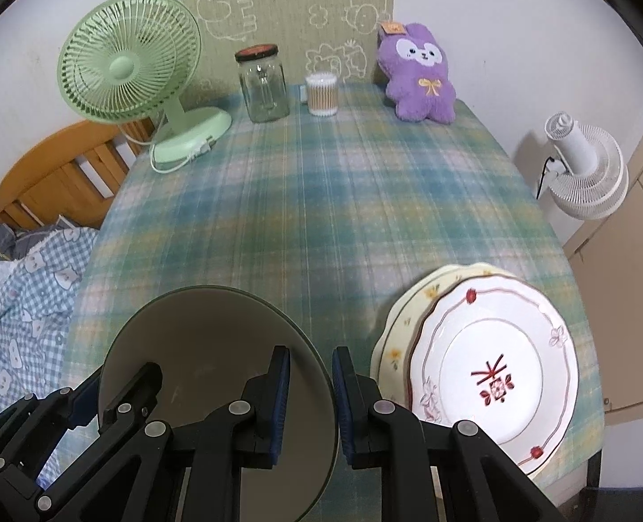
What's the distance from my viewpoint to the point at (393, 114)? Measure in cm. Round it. Maybe 45 centimetres.
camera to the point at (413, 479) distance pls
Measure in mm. Roughly 47 millimetres.
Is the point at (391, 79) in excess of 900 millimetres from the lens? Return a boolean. False
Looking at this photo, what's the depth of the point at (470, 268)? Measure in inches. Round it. Around 9 inches.
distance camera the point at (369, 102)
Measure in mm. About 478 millimetres.
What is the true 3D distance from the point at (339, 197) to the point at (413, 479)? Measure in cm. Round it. Somewhere around 32 centimetres.
